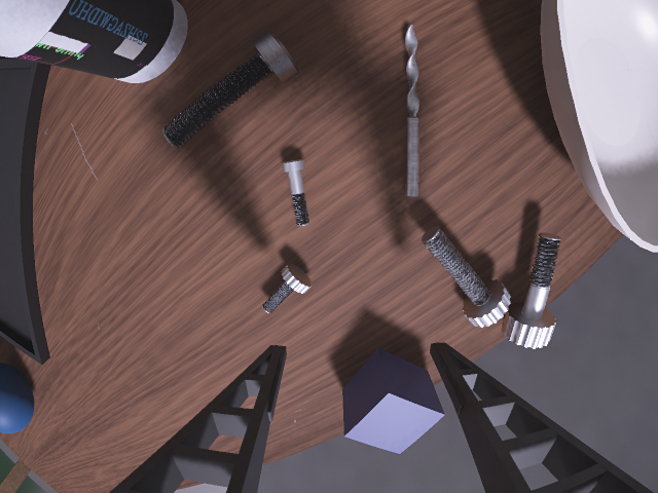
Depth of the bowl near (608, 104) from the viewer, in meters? 0.113 metres
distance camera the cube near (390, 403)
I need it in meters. 0.127 metres
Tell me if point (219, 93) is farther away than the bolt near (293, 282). No
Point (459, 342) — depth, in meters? 0.158 metres
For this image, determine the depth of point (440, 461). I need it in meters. 0.404 metres
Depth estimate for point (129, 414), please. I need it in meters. 0.183 metres
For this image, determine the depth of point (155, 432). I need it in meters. 0.187 metres
